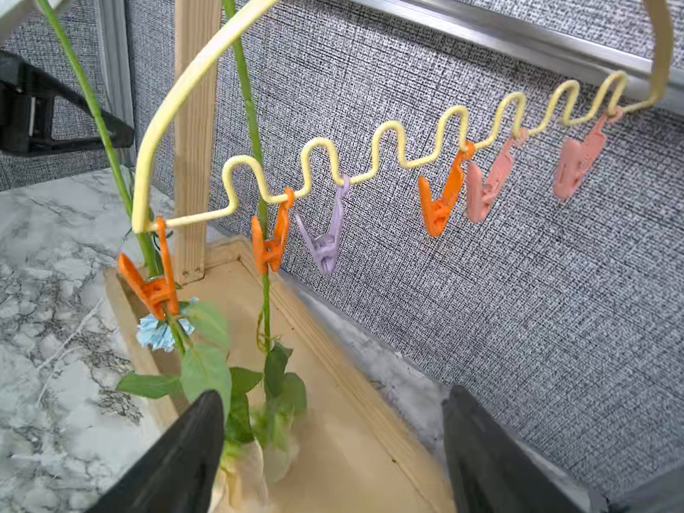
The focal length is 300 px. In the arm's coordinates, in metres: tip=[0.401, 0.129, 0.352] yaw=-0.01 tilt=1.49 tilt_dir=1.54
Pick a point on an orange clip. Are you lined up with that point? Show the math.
Orange clip: at (158, 292)
Spot straight below the gripper: below the image
Offset right in the image ≈ -0.104 m
Offset up in the image ≈ 0.100 m
Image right, in the arm's axes = (cos(yaw), sin(yaw)) = (cos(-0.01), sin(-0.01)) = (1.000, -0.010)
Image up, in the arm's axes = (-sin(yaw), cos(yaw)) = (0.010, 1.000)
Move = offset right × image right + offset up × image up = -0.104 × (1.000, -0.010) + 0.100 × (0.010, 1.000) = (-0.103, 0.101) m
Target = tip + move = (0.401, 0.129) + (-0.103, 0.101) = (0.298, 0.230) m
Length of the move = √((-0.103)² + 0.101²) = 0.144 m
Lined up (within 0.02 m)? 0.144 ≥ 0.02, so no
